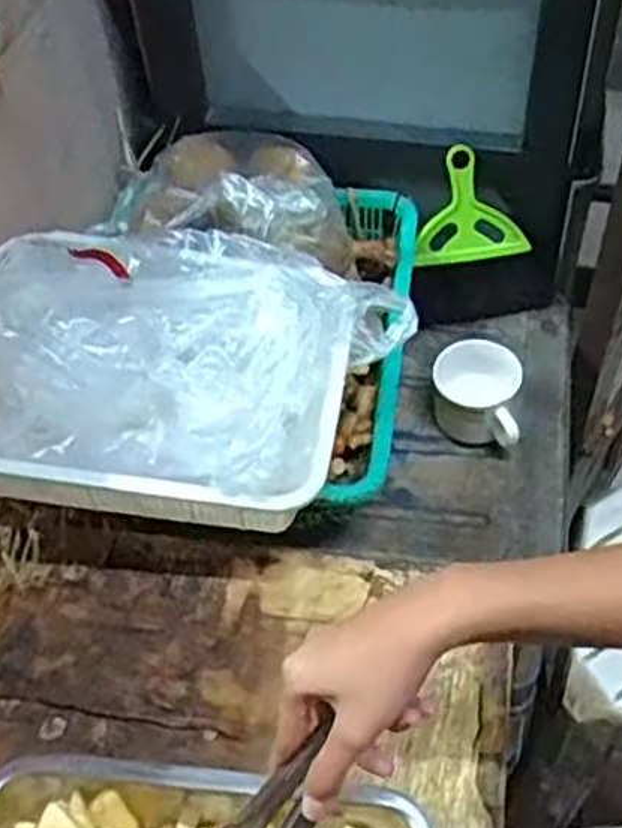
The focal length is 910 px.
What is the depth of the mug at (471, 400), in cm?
87.4
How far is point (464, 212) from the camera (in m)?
0.936
